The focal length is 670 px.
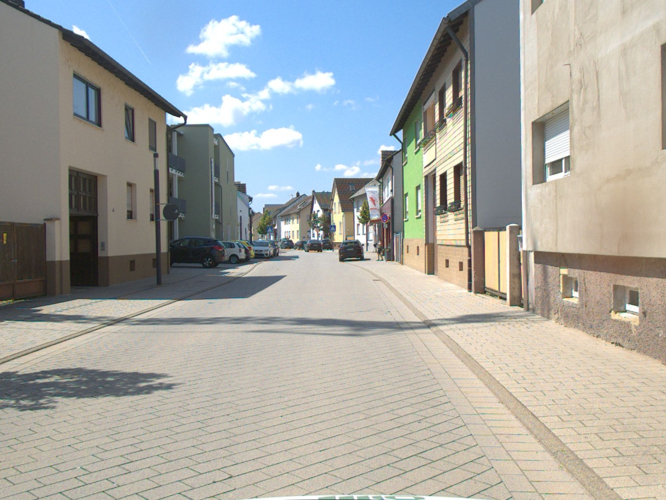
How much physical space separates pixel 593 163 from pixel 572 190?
0.93 meters

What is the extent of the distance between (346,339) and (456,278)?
11895 mm

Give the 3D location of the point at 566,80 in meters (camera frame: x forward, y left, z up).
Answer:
(10.34, -3.60, 2.49)

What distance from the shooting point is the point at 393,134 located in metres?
37.2

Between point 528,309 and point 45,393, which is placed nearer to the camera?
point 45,393

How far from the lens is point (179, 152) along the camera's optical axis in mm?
53673

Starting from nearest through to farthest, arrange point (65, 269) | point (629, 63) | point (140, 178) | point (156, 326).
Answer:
point (629, 63)
point (156, 326)
point (65, 269)
point (140, 178)

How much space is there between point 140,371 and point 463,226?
44.6 ft

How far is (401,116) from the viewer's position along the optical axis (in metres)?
32.0

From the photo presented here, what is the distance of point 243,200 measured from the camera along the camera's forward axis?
262 ft

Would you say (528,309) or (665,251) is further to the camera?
(528,309)

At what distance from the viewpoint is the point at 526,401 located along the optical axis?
6202 millimetres

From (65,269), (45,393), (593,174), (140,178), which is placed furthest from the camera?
(140,178)

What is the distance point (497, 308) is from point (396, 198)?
30.5 m

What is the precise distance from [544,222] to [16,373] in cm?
842

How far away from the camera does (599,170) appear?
910cm

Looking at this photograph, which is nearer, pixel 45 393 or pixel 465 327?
pixel 45 393

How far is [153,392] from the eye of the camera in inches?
263

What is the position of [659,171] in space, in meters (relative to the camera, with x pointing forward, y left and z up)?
(7.44, -3.62, 0.83)

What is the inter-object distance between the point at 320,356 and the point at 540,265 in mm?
5567

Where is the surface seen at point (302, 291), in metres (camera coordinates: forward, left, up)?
(19.58, 0.89, -1.16)

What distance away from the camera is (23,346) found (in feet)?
32.6

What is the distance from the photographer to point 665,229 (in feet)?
24.0
